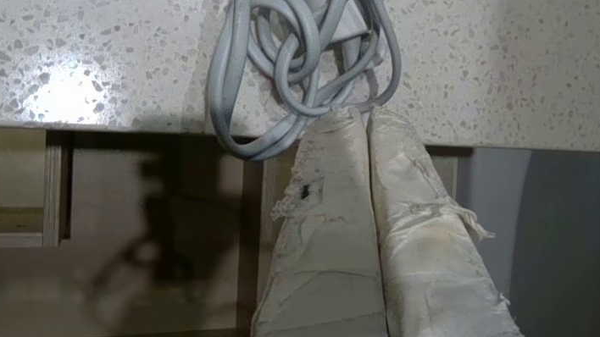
**i need the depth for the spot at pixel (167, 72)
[A] 268 millimetres
[B] 420 millimetres**
A

**i need the depth for the spot at pixel (231, 128)
[A] 1753 millimetres
[B] 953 millimetres
[C] 282 millimetres
[D] 518 millimetres**
C

**i need the depth for the spot at pixel (125, 199)
[A] 581 millimetres
[B] 1606 millimetres
[C] 815 millimetres
[D] 1144 millimetres**
C

**i need the depth for the spot at pixel (102, 97)
[A] 259 millimetres
[B] 119 millimetres
[C] 25 millimetres
[D] 55 millimetres**
A

**i need the depth for the spot at pixel (145, 169)
[A] 823 millimetres
[B] 434 millimetres**
A

**i need the depth for the spot at pixel (576, 211)
[A] 1946 millimetres
[B] 3342 millimetres
[C] 5739 millimetres
[D] 1133 millimetres**
D

